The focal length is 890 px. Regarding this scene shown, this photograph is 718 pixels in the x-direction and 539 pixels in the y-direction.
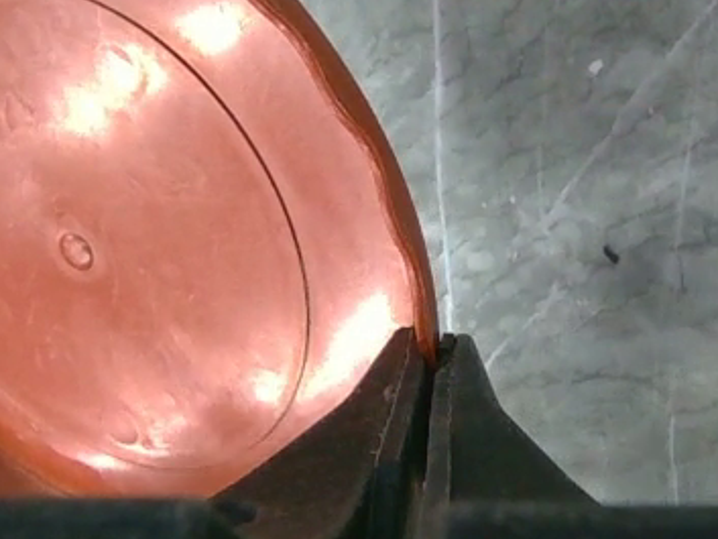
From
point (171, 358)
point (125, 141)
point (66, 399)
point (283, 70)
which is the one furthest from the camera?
point (66, 399)

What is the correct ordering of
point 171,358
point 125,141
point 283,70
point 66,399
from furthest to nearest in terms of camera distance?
1. point 66,399
2. point 171,358
3. point 125,141
4. point 283,70

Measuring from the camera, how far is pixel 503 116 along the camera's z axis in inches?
9.53

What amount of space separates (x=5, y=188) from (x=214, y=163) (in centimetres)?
5.4

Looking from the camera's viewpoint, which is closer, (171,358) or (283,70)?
(283,70)

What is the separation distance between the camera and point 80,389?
0.673ft

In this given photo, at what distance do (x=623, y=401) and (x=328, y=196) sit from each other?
5.72 inches

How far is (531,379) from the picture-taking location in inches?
10.80

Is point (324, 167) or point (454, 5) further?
point (454, 5)

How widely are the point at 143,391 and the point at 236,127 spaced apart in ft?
0.23

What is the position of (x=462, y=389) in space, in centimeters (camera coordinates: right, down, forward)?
(1.3, 1.5, 11.0)

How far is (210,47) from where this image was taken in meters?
0.15

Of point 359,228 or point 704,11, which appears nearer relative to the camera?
point 359,228

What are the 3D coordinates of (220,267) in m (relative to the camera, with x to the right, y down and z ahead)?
(-0.025, -0.001, 0.169)

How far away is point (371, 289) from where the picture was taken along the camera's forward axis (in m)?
0.15

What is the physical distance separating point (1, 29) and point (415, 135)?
127 millimetres

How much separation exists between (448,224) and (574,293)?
4.5 cm

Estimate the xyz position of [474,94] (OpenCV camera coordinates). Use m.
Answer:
(0.033, -0.049, 0.245)

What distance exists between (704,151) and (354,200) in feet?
0.36

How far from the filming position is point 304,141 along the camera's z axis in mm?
144

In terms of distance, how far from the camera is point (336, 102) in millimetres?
130

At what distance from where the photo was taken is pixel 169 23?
14.8 centimetres

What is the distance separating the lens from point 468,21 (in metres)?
0.24
